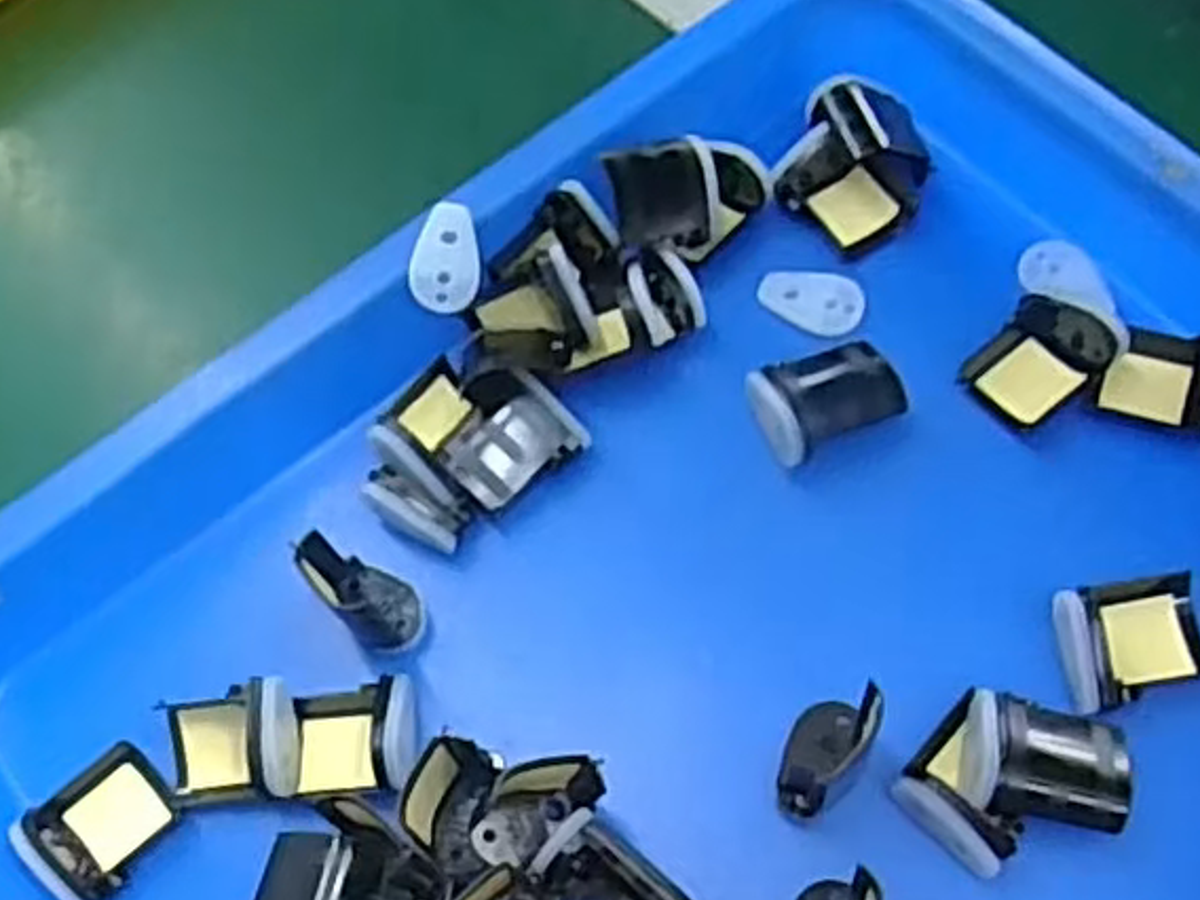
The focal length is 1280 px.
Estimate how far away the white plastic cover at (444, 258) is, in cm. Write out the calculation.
Opposite edges: (444, 200), (444, 317)
Real size ~ 3.9 cm
Size in the image = 317 - 200 = 117 px
Distance = focal length * real size / size in the image = 1280 * 3.9 / 117 = 42.7 cm
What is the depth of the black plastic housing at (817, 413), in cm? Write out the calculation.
Opposite edges: (759, 429), (889, 363)
Real size ~ 4.7 cm
Size in the image = sqrt((889 - 759)**2 + (429 - 363)**2) = 146 px
Distance = focal length * real size / size in the image = 1280 * 4.7 / 146 = 41.2 cm
